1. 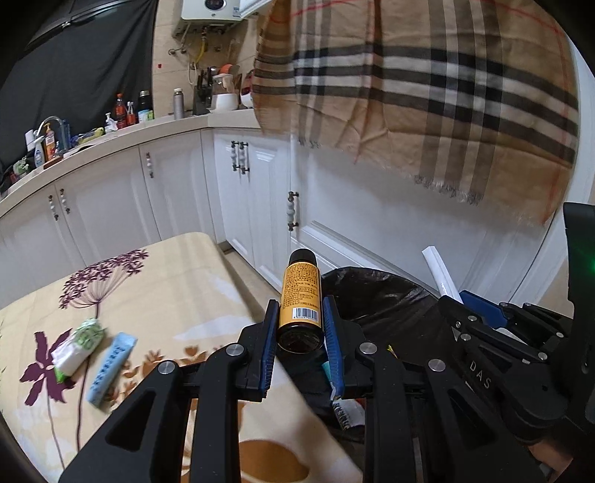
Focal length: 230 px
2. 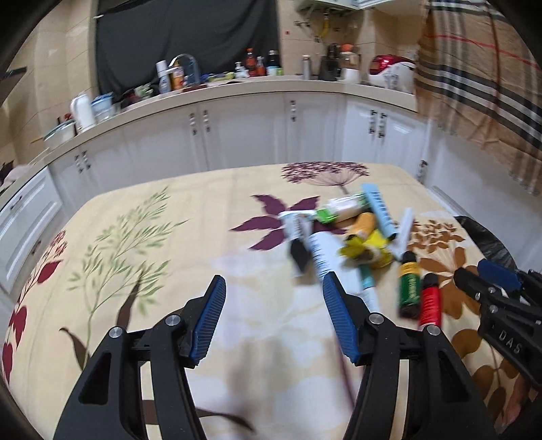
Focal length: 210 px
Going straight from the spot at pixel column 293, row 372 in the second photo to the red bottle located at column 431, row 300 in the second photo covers 13.1 cm.
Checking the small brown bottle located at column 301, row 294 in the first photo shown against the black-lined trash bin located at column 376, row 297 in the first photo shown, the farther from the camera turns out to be the black-lined trash bin.
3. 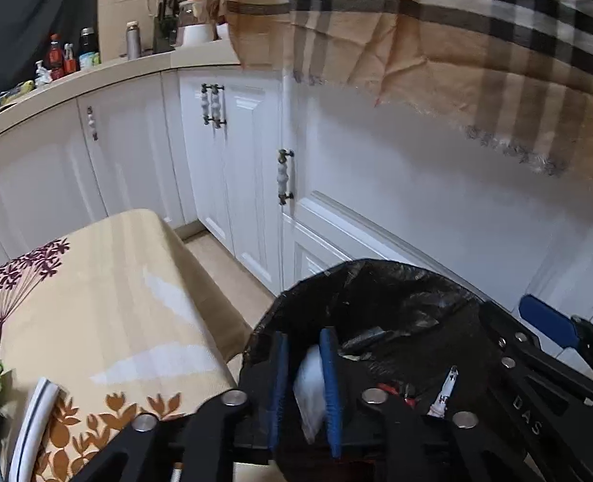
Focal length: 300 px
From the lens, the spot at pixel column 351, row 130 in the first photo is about 32.6 cm away.
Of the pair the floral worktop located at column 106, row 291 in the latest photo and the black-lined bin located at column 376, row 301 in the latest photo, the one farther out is the black-lined bin.
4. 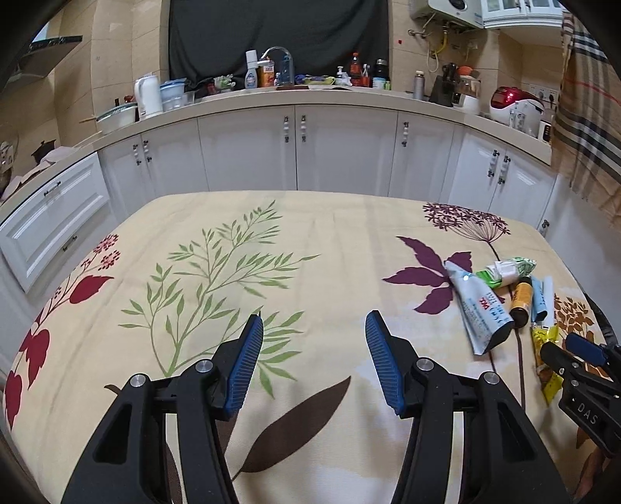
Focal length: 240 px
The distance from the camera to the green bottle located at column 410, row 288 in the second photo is 14.7 cm.
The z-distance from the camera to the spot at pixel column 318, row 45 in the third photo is 32.0 cm.
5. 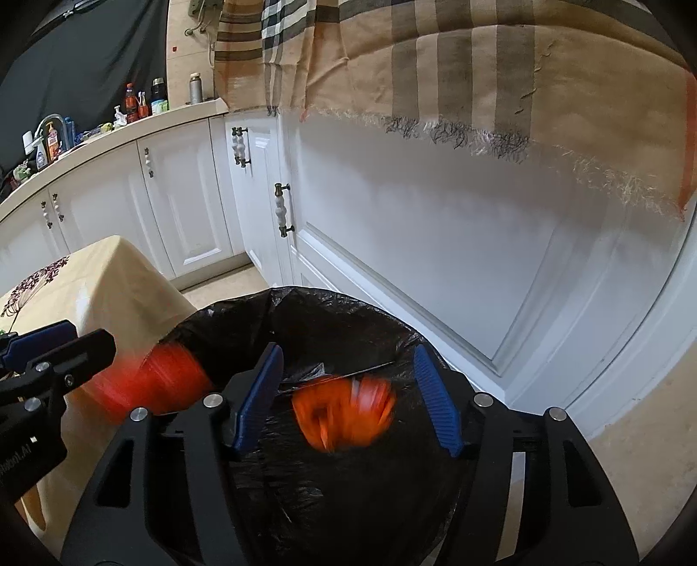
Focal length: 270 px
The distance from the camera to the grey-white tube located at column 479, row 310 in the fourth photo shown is 15.4 cm.
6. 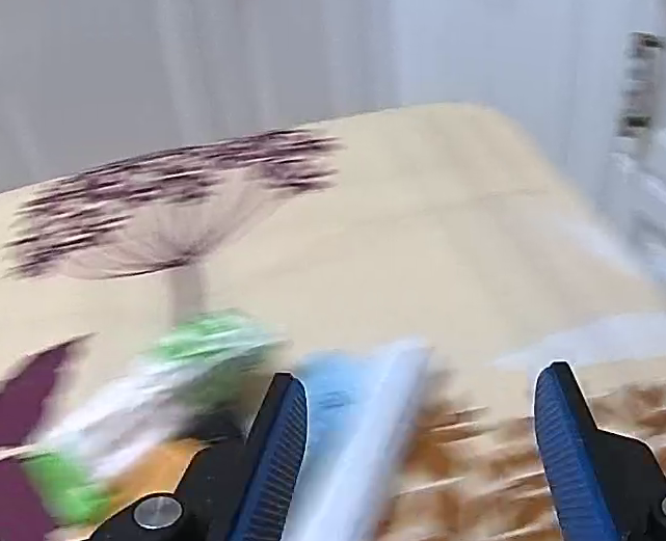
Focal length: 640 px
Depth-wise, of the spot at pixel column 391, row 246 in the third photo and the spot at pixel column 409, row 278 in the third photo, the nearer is the spot at pixel column 409, row 278 in the third photo.
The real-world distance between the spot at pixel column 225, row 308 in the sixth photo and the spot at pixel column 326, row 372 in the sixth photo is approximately 5.6 cm.
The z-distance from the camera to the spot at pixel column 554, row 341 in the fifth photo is 17.4 cm.
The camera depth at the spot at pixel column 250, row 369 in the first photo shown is 7.2 cm.
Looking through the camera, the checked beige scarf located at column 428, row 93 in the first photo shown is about 21.3 cm away.
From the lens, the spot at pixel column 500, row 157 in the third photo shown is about 25.8 cm away.
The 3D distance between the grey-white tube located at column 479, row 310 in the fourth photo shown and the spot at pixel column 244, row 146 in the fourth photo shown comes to 103.2 cm.
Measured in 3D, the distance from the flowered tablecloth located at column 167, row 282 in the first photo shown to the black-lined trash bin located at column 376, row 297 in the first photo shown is 32.1 cm.
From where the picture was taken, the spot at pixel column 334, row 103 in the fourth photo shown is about 79.7 cm away.
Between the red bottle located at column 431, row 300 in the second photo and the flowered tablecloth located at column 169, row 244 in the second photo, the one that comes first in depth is the red bottle.
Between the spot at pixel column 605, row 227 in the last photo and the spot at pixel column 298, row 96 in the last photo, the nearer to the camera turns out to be the spot at pixel column 605, row 227 in the last photo.
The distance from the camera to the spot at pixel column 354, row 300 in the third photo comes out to 32.4 cm.
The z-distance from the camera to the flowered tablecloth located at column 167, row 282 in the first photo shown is 22.9 cm.
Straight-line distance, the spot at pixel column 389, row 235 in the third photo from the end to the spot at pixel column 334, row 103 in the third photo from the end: 79.1 cm.
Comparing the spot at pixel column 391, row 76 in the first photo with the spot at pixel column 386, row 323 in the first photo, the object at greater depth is the spot at pixel column 386, row 323 in the first photo.
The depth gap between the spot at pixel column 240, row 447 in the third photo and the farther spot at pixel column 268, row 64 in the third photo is 34.4 cm.
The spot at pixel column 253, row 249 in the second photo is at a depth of 22.4 cm.
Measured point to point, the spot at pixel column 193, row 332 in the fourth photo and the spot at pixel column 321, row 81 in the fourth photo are 151.8 cm apart.
